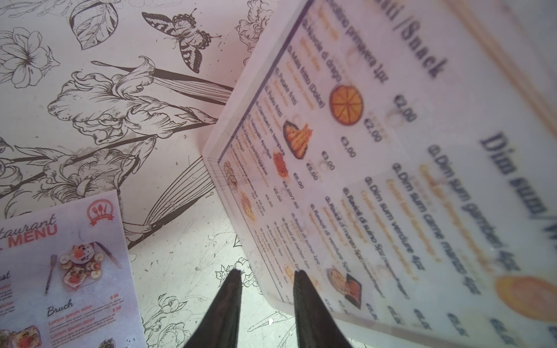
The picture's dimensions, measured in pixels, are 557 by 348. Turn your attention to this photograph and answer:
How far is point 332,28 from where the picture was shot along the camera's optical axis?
7.7 centimetres

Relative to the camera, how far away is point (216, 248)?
20.3 centimetres

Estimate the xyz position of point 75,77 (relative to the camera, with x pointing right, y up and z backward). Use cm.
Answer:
(-20.4, 9.2, -20.6)

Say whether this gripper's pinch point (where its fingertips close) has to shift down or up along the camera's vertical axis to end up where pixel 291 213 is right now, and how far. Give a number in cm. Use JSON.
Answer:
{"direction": "up", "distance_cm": 2.4}

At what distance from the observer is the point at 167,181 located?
8.09 inches

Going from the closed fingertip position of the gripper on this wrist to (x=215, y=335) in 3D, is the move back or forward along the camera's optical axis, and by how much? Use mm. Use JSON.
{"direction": "back", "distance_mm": 36}

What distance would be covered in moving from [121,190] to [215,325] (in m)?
0.185

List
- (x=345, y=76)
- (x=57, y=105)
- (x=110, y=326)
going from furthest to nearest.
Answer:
(x=57, y=105), (x=110, y=326), (x=345, y=76)

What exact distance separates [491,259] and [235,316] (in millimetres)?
93

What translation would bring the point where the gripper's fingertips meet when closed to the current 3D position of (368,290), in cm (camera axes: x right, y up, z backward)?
(5.1, -0.8, -0.5)

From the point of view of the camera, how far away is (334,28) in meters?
0.077

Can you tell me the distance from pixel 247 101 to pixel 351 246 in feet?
0.338

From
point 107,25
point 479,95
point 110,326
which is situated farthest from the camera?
point 107,25

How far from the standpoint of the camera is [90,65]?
0.213 meters

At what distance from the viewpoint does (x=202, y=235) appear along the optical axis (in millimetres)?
202

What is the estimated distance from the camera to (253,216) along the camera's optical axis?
0.175 m

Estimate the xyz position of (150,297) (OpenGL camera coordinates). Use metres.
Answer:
(-0.109, -0.109, -0.178)

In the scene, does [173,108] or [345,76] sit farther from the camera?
[173,108]

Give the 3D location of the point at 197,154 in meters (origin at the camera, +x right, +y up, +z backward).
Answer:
(-0.082, 0.017, -0.221)

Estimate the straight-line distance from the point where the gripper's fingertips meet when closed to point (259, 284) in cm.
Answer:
12.4

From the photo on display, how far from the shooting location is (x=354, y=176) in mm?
89

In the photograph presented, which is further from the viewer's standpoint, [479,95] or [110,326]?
[110,326]

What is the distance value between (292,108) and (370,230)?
0.223 ft

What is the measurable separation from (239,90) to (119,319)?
0.679ft

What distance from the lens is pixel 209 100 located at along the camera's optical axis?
24.0 cm

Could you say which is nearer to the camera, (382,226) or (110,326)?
(382,226)

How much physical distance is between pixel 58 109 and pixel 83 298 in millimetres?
171
